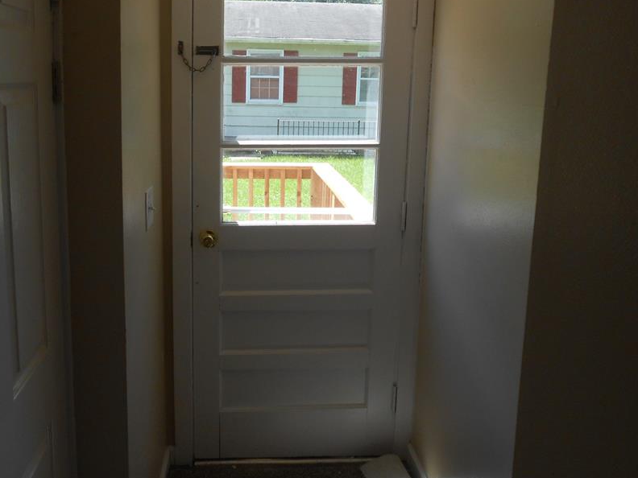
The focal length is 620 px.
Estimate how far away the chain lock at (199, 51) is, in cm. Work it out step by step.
Endpoints: (176, 52), (220, 52)
Physical size ~ 15.5 cm
Size in the image = 220 - 176 = 44 px
Distance from the camera = focal length * physical size / size in the image = 620 * 15.5 / 44 = 218.4 cm
